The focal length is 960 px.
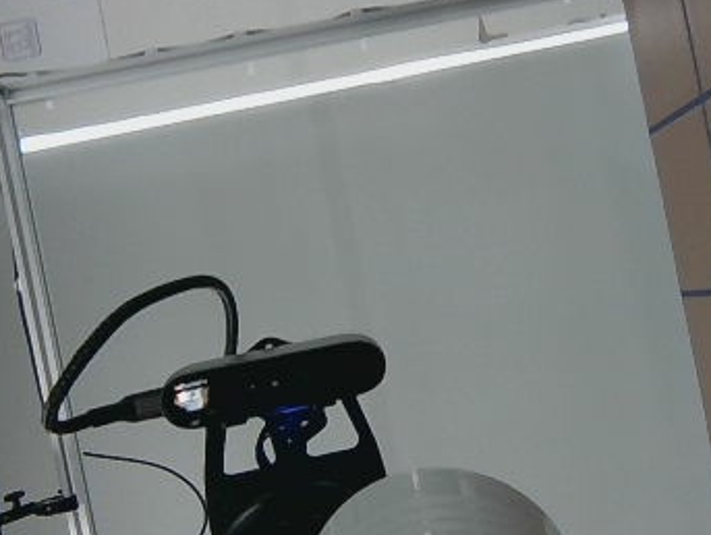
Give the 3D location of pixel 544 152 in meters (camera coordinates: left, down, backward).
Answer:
(-0.369, -0.225, -1.859)

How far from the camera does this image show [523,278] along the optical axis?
6.087ft

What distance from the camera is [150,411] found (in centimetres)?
40.0

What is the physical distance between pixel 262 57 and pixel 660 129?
58.4 cm

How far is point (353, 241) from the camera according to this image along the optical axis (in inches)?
73.92

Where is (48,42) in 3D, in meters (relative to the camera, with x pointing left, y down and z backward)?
(0.769, -0.565, -2.476)

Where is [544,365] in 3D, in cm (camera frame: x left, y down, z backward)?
(-36.9, 19.3, -185.3)

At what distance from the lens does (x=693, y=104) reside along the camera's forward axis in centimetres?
117.4

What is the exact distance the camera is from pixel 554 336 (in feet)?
6.074

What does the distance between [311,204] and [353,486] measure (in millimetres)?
1559

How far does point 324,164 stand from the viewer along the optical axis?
1.883m

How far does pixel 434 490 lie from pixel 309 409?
0.414 ft

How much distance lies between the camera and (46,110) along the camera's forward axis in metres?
1.436

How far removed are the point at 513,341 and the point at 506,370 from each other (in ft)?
0.191

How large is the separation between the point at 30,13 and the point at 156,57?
122.9 centimetres

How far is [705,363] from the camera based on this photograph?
52.28 inches

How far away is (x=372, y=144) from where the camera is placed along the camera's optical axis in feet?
6.162
